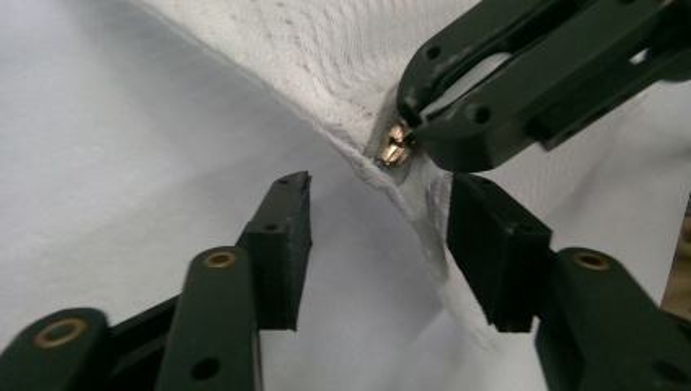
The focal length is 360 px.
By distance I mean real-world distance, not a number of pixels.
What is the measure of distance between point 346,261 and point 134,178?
0.074m

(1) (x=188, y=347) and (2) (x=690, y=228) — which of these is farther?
(2) (x=690, y=228)

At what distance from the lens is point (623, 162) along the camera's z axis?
0.222m

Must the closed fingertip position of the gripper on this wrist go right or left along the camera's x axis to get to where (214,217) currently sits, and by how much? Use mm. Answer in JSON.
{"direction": "left", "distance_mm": 52}

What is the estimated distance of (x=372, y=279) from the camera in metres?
0.128

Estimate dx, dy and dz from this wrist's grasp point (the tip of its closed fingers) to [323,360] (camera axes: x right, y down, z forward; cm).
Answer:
(-1.7, 5.1, 0.1)

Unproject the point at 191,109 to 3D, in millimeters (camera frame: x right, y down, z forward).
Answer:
(-53, -30, 122)

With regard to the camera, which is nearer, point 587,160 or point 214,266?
point 214,266

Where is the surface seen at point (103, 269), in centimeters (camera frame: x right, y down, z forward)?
(-6.8, 2.1, 9.8)

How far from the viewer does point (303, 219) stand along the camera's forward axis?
0.305 ft

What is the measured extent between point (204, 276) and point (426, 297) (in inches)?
3.67

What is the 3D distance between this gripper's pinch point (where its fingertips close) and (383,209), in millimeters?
28

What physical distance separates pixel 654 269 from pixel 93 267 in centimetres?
26.5

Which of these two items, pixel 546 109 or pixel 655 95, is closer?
pixel 546 109

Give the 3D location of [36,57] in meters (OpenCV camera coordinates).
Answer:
(-0.095, -0.042, 0.108)

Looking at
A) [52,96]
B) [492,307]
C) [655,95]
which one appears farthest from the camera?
[655,95]

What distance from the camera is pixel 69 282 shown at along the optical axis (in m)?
0.094

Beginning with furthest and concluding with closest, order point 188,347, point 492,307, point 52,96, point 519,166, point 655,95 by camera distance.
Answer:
point 655,95
point 519,166
point 52,96
point 492,307
point 188,347

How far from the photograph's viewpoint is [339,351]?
11.6cm

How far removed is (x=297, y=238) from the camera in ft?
0.277

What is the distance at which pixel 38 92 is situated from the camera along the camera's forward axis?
10.6 cm

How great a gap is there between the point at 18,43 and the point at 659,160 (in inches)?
13.45

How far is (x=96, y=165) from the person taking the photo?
4.15 inches

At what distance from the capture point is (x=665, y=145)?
0.251m

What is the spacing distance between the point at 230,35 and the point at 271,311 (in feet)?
0.301

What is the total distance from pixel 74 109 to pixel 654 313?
5.83 inches

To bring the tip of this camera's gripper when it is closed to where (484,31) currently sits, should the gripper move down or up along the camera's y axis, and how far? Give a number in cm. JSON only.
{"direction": "up", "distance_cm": 3.3}
